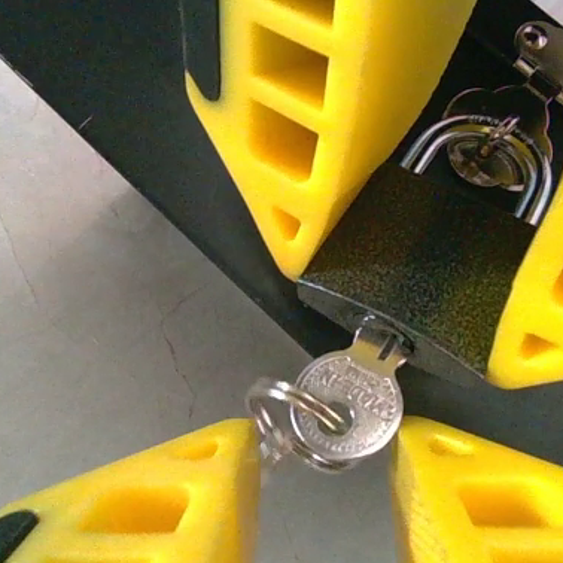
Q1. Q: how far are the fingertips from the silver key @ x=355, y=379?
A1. 13 mm

